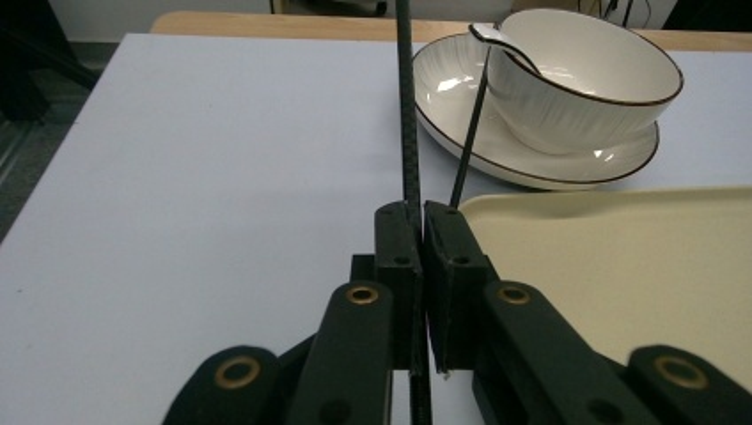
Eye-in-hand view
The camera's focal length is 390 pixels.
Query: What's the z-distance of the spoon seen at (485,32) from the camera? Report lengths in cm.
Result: around 20.6 centimetres
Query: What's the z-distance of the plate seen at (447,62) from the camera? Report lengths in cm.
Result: around 31.9 centimetres
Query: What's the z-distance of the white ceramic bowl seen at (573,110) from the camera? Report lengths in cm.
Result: around 21.2 centimetres
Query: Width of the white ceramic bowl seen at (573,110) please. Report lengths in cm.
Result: around 10.0 centimetres
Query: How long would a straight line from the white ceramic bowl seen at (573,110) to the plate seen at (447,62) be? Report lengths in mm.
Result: around 136 millimetres
